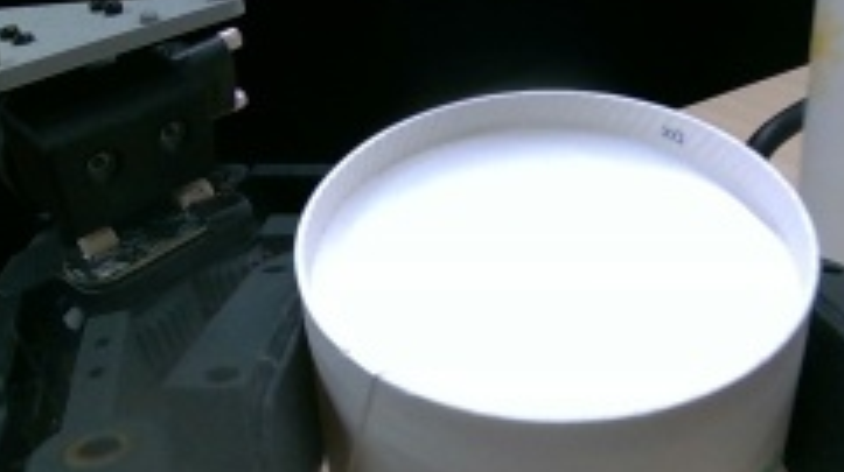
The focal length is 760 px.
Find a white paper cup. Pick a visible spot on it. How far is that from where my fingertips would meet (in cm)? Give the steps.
Where the fingertips would meet: at (538, 298), depth ~ 11.2 cm
White paper cup: at (558, 253), depth ~ 8.4 cm
Ahead = object depth - fingertip depth = 8.4 - 11.2 = -2.8 cm
Right of the fingertips ~ 0.0 cm
Down from the fingertips ~ -0.7 cm
Total distance = sqrt(ahead**2 + right**2 + down**2) = sqrt((-2.8)**2 + 0.0**2 + (-0.7)**2) = 2.9 cm
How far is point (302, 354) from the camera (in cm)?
8.1
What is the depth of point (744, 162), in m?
0.090
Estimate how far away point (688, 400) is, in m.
0.067
